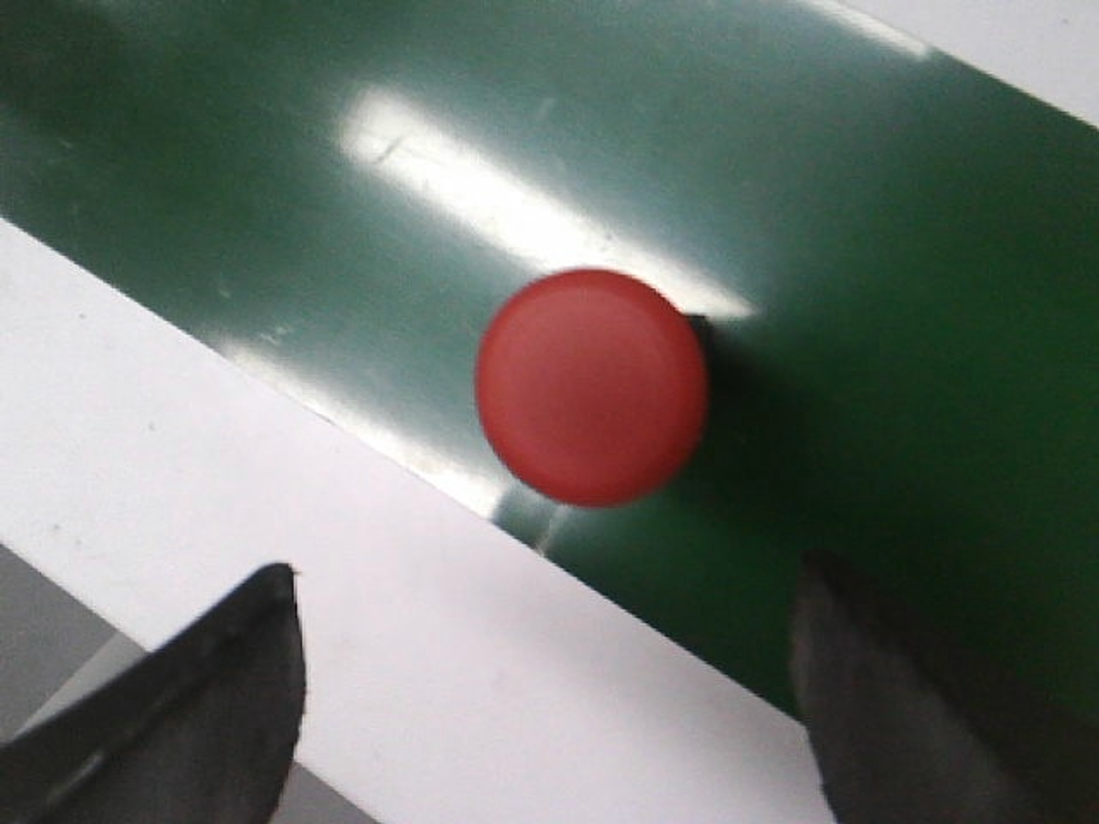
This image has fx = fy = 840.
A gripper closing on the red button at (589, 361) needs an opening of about 0.035 meters.
